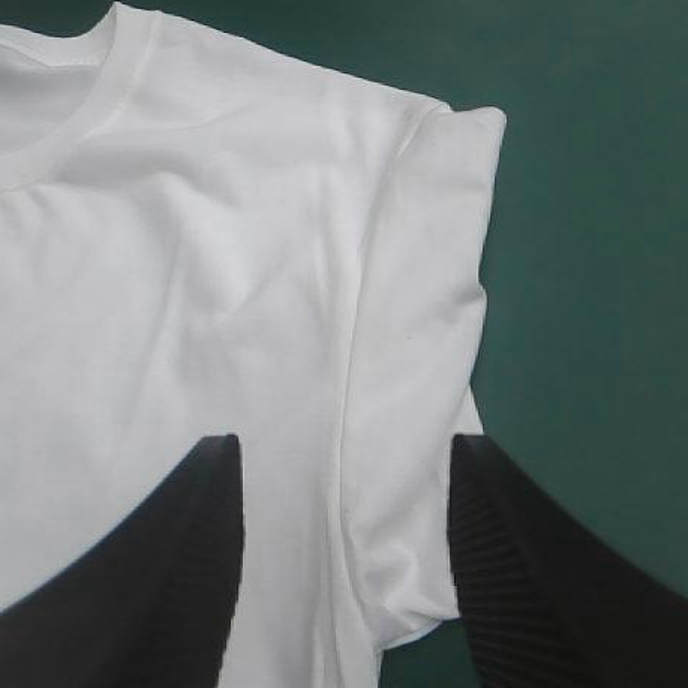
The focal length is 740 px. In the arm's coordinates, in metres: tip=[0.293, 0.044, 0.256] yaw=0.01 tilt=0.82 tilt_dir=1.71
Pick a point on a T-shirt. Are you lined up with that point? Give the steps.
T-shirt: at (415, 344)
Going straight down, the gripper lands at: (390, 576)
Offset right in the image: about 0.012 m
Offset up in the image: about 0.089 m
Image right, in the arm's axes = (cos(yaw), sin(yaw)) = (cos(0.01), sin(0.01)) = (1.000, 0.010)
Image up, in the arm's axes = (-sin(yaw), cos(yaw)) = (-0.010, 1.000)
Move = offset right * image right + offset up * image up = 0.012 * (1.000, 0.010) + 0.089 * (-0.010, 1.000) = (0.011, 0.089) m
New position = tip + move = (0.293, 0.044) + (0.011, 0.089) = (0.304, 0.133) m
Length of the move = sqrt(0.011^2 + 0.089^2) = 0.090 m
Lined up (within 0.02 m)? 0.090 >= 0.02, so no
